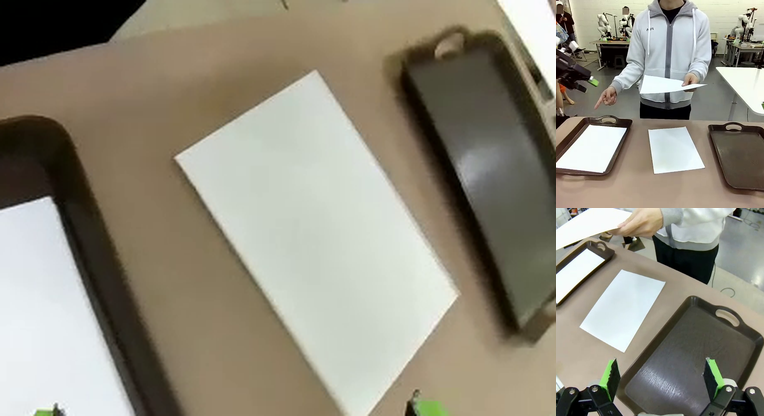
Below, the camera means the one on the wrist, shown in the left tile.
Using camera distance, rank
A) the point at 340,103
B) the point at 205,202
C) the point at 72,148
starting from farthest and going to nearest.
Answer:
the point at 340,103
the point at 205,202
the point at 72,148

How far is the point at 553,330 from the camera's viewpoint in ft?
2.58

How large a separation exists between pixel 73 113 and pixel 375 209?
1.066 ft

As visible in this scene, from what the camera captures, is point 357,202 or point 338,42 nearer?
point 357,202

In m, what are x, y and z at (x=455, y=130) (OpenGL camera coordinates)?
(0.232, 0.103, -0.756)

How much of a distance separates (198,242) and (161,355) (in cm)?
10.0

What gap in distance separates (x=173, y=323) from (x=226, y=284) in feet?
0.20

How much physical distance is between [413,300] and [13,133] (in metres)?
0.43

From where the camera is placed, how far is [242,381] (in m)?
0.48

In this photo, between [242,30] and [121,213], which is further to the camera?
[242,30]

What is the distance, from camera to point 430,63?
762 millimetres

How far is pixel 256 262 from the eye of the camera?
517mm

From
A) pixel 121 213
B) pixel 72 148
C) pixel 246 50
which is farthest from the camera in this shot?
pixel 246 50

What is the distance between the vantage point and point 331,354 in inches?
21.17

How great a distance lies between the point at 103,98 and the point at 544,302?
2.099ft

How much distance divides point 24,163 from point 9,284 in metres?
0.09

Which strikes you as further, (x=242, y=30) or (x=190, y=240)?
(x=242, y=30)

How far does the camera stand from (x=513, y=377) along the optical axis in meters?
0.70

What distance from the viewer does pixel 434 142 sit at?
28.38 inches

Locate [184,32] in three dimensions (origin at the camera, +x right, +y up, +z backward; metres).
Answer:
(-0.086, 0.169, -0.550)

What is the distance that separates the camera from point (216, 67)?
55.8 cm

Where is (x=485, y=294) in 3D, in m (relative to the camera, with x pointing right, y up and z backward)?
(0.258, -0.103, -0.705)

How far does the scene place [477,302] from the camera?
2.269 feet
